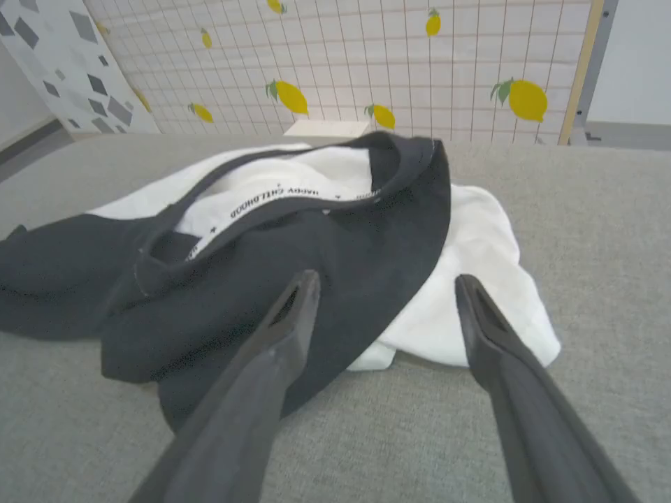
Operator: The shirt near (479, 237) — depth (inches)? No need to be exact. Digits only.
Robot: 8
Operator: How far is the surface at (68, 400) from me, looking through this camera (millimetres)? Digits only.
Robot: 209
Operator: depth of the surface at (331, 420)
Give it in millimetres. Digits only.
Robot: 165
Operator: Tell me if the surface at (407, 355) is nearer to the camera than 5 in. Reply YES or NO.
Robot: NO
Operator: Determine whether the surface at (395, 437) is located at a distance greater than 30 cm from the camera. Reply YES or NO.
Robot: NO
